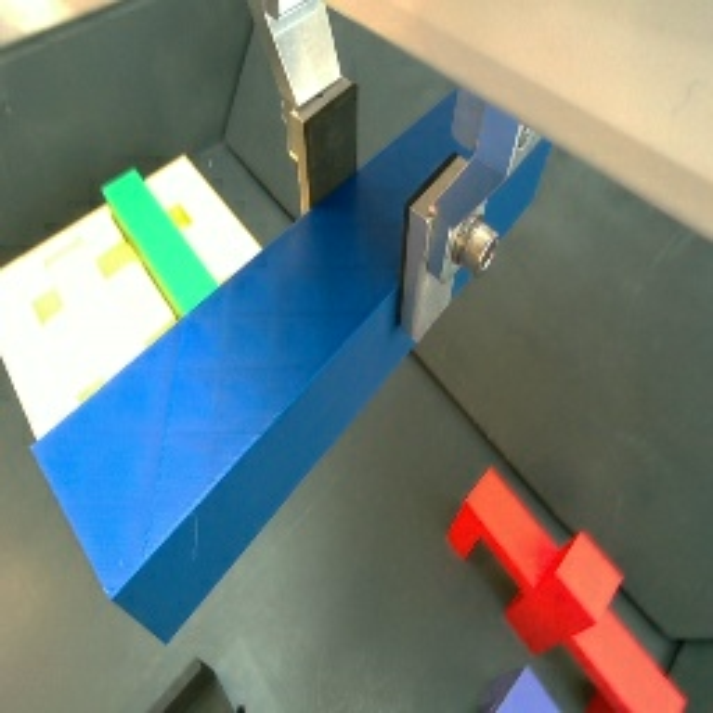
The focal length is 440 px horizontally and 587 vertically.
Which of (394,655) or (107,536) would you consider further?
(394,655)

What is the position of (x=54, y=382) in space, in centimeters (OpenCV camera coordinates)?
(-25.0, 1.7, 36.6)

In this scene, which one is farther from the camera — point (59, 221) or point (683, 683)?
point (59, 221)

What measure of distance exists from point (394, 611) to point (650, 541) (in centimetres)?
20.9

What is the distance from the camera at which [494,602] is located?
1.160ft

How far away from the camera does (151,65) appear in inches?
19.85

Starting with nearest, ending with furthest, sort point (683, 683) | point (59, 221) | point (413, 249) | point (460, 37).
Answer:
point (460, 37) → point (413, 249) → point (683, 683) → point (59, 221)

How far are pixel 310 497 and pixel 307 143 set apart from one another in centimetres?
28.7

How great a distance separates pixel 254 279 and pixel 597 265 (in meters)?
0.321

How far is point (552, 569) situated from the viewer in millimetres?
280

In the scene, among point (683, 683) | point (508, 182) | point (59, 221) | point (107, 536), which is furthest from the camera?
point (59, 221)

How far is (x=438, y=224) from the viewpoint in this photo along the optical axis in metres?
0.117

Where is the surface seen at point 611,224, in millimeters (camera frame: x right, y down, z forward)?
(212, -80, 347)

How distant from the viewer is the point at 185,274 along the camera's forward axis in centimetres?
38.9

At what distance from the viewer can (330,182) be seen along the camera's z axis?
0.157m

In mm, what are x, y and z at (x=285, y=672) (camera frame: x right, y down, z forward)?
(-48, 180, 326)

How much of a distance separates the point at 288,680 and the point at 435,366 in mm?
247

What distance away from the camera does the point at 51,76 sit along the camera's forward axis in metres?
0.448

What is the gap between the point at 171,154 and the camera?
0.561 metres

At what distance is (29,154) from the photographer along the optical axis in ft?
1.511

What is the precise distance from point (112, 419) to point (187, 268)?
30.1cm

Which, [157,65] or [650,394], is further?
[157,65]

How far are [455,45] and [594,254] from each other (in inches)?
13.49
